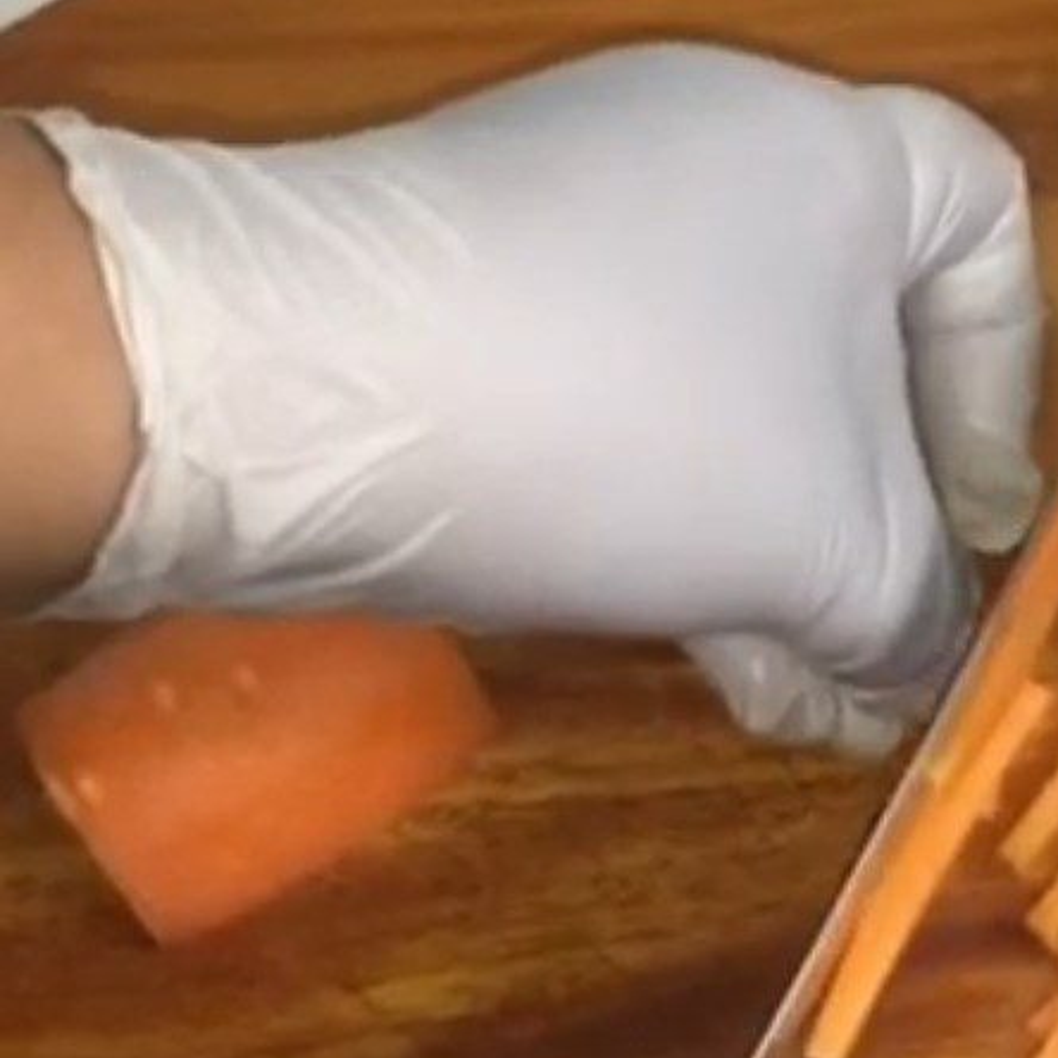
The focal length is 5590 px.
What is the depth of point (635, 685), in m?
0.963
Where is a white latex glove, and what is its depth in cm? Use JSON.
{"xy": [587, 370], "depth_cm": 87.6}
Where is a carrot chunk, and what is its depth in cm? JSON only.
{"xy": [249, 751], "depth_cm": 95.0}
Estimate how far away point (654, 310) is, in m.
0.887
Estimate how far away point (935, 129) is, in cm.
94.5
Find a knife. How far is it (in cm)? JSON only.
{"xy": [816, 966], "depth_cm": 92.7}
